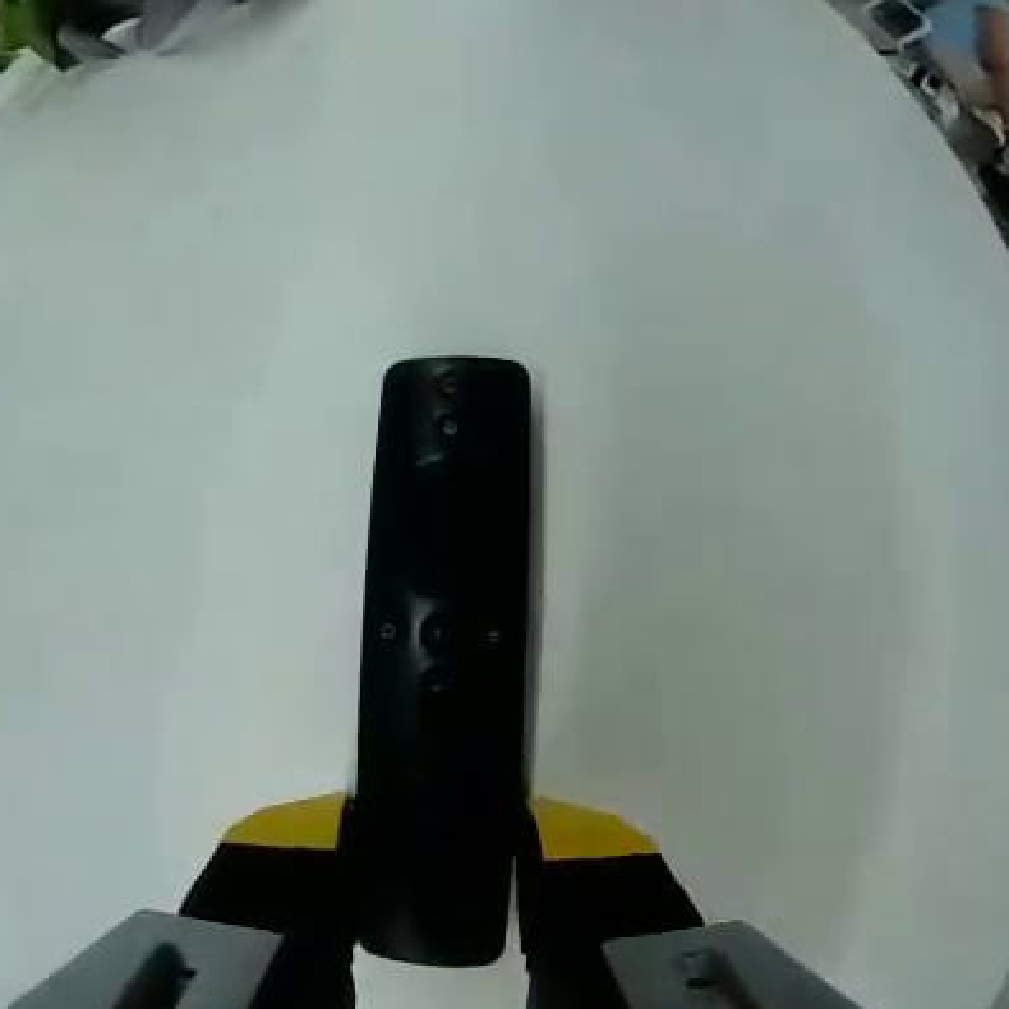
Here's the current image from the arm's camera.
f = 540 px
1. 5.9 centimeters: is the long black remote control at <435, 813> wider than that? Return a boolean.
False
